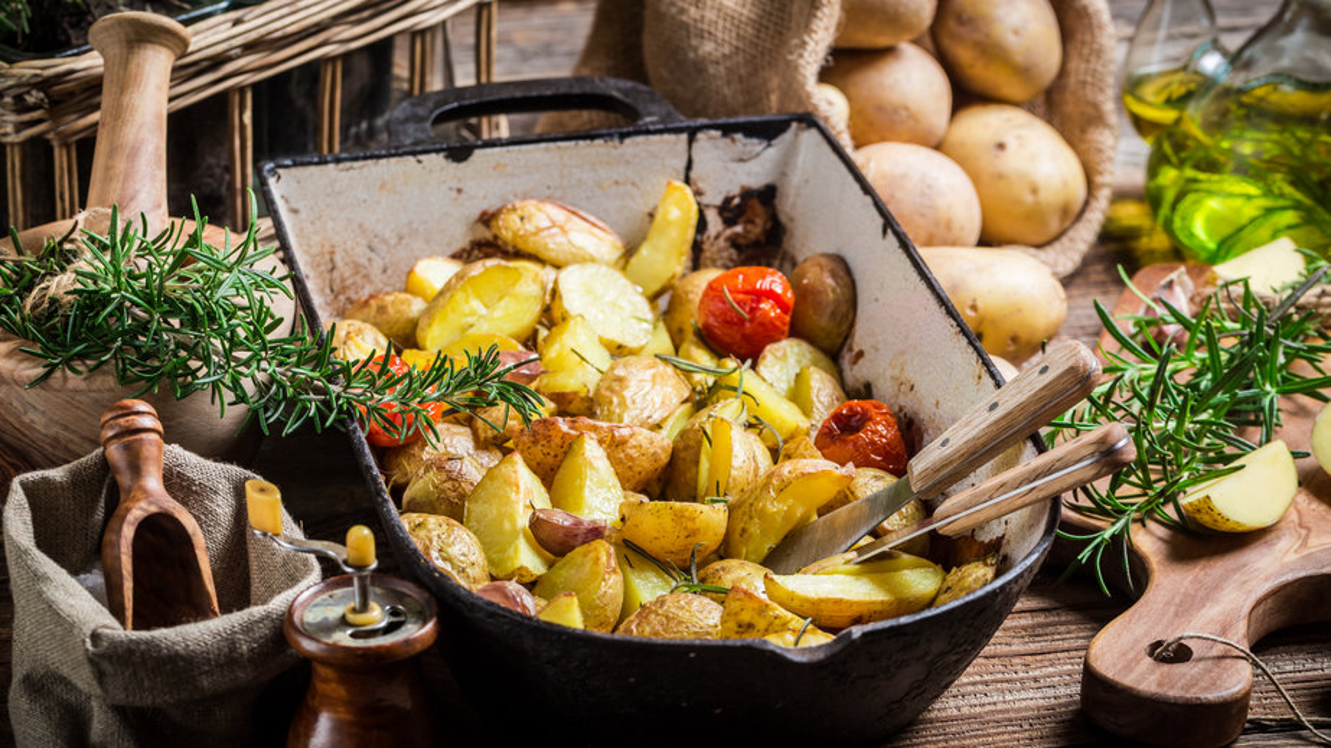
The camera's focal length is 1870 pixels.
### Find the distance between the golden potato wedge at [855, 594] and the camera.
Roughly 61.9 centimetres from the viewpoint.

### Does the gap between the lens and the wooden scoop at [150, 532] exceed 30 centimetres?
Yes.

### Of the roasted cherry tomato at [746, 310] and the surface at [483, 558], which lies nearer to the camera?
The surface at [483, 558] is in front.

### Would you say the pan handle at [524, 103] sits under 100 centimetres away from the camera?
Yes.

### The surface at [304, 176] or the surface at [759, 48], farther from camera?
I think the surface at [759, 48].

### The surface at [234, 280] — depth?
66.2 centimetres, roughly.

